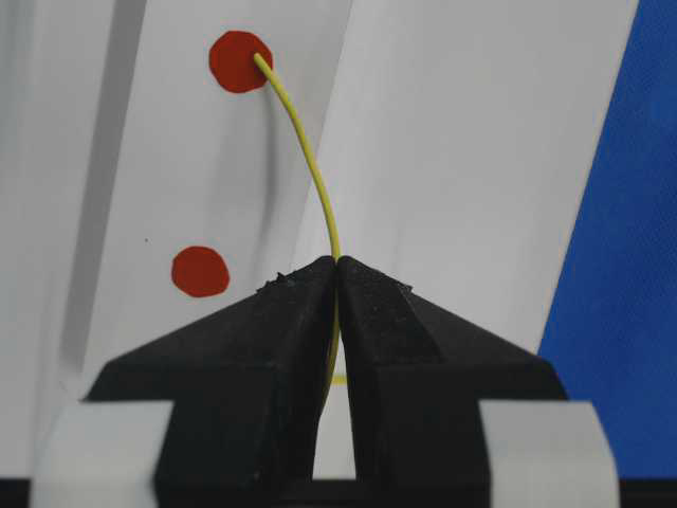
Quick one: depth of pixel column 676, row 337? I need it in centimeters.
23.6 cm
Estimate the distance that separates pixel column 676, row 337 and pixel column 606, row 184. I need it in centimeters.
6.1 cm
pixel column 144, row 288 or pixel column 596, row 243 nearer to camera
pixel column 144, row 288
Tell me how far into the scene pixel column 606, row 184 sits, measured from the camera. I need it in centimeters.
22.5 cm
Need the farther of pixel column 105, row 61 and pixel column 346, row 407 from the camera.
pixel column 346, row 407
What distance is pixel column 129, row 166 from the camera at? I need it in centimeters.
18.6 cm
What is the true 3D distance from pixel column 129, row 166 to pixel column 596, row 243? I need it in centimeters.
15.4 cm
